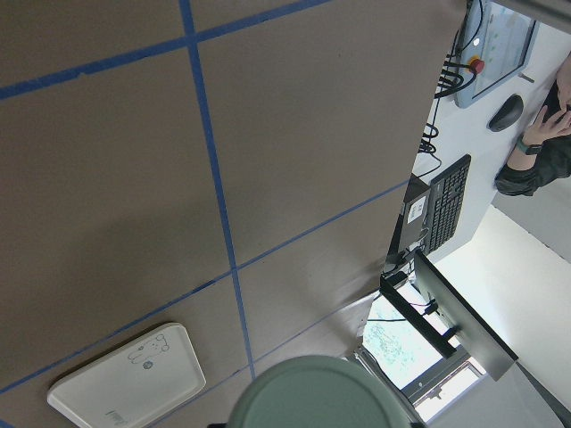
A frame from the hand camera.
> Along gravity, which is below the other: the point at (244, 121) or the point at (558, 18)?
the point at (244, 121)
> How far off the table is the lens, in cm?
37.4 cm
